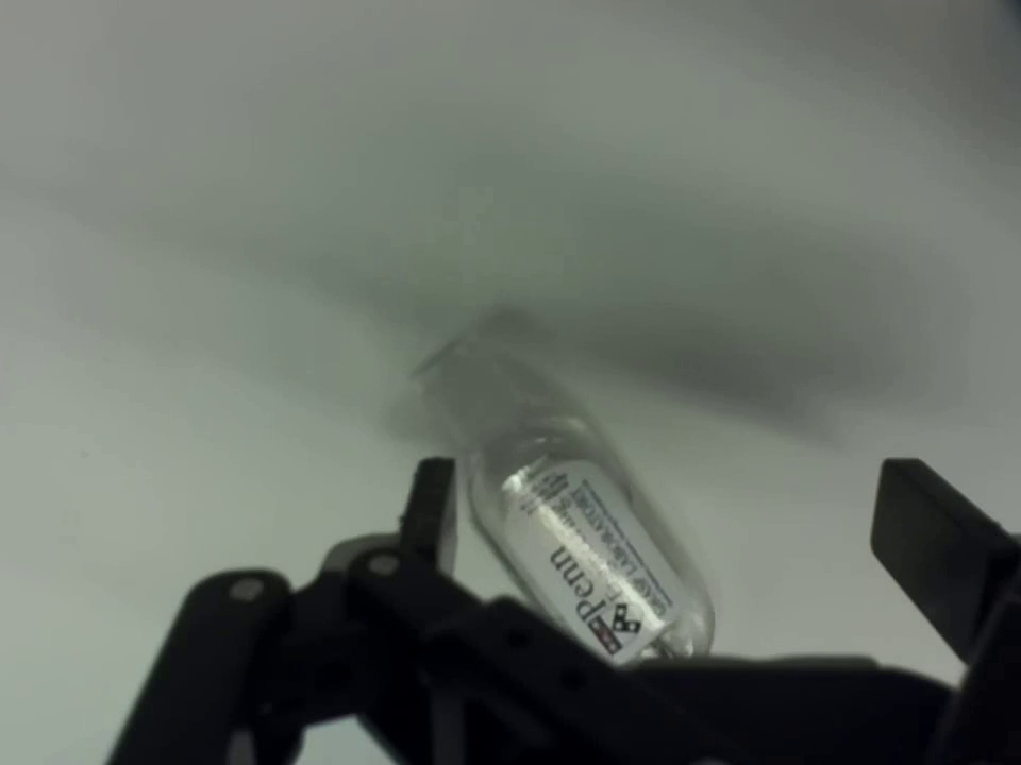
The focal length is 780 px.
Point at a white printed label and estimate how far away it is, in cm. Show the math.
Pixel: (602, 577)
Edge pixels: (535, 474), (646, 645)
Size in pixels = √((646 − 535)² + (645 − 474)²) = 204 px
Physical size ≈ 4.4 cm
Distance from the camera = focal length × physical size / size in pixels = 780 × 4.4 / 204 = 16.8 cm
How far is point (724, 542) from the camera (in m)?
0.195
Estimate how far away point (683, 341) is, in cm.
18.8
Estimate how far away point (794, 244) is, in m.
0.185
